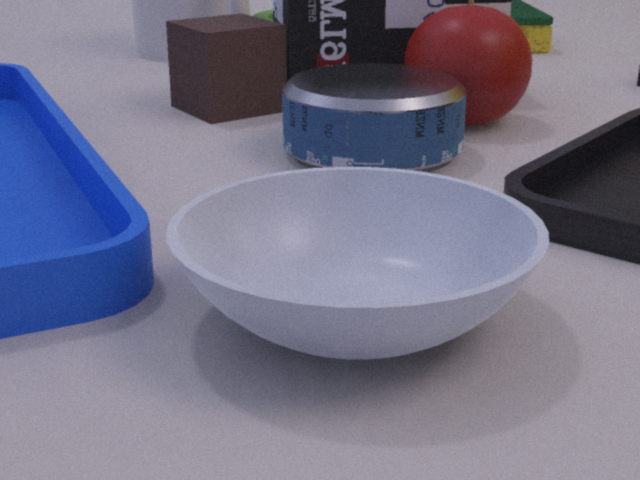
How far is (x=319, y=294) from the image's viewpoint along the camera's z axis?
0.290 m

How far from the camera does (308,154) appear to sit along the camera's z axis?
1.356 ft

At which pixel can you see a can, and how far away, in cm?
[374,117], 39.4 cm

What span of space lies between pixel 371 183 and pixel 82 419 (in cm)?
13.3

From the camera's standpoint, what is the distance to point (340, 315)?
0.224m

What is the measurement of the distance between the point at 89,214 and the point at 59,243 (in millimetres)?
30

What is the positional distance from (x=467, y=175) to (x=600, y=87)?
20.2cm

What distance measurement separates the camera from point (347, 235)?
1.037 feet

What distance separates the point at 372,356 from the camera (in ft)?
0.806

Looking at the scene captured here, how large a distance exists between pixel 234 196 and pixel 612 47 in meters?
0.477

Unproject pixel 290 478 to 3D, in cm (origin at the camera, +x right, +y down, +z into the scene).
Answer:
(-0.7, 5.4, 21.0)

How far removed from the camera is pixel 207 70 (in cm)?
48.2

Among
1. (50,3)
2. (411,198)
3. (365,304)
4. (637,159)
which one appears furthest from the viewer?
(50,3)

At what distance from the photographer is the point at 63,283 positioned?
274 millimetres

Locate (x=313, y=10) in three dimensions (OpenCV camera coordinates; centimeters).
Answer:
(-0.3, -12.2, 49.7)

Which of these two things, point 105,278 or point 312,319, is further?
point 105,278

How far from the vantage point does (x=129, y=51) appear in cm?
68.0

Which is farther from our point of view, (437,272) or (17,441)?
(437,272)

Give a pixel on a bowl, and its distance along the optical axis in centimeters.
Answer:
(357, 257), 31.2 centimeters
